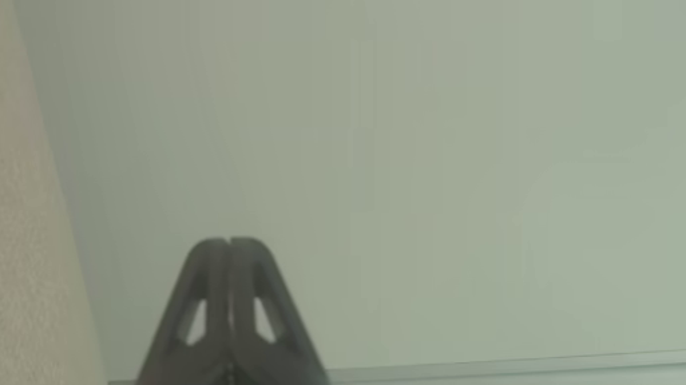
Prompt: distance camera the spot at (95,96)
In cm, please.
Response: About 67.0 centimeters.

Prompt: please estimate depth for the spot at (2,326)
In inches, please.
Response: About 11.9 inches.

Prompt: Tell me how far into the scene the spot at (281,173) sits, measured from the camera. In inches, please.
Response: About 29.1 inches.

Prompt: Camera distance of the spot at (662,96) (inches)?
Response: About 27.4 inches.

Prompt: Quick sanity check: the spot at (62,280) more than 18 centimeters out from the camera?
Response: Yes.

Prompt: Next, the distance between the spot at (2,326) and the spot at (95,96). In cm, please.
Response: About 41.7 centimeters.

